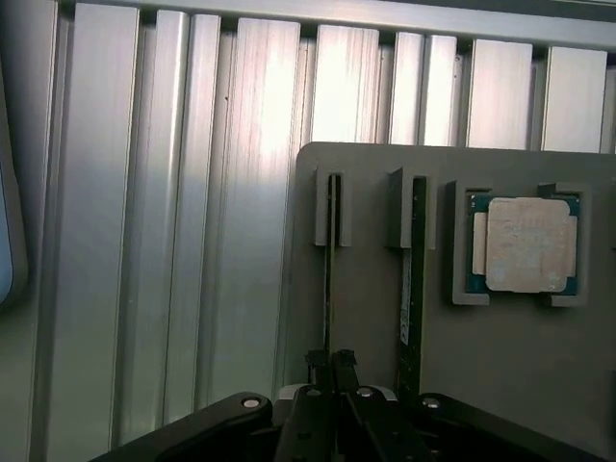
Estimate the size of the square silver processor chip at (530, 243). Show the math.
Real size ≈ 4.3 cm
Edge pixels: (528, 293), (533, 198)
Size in the image = √((533 - 528)² + (293 - 198)²) = 95 px
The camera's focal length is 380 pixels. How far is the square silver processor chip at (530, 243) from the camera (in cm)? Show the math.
Distance = focal length · real size / size in the image = 380 · 4.3 / 95 = 17.2 cm
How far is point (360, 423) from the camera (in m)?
0.09
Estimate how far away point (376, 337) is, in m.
0.18
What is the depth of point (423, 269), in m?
0.16
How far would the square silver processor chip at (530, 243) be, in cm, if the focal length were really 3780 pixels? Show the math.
Distance = focal length · real size / size in the image = 3780 · 4.3 / 95 = 171.1 cm
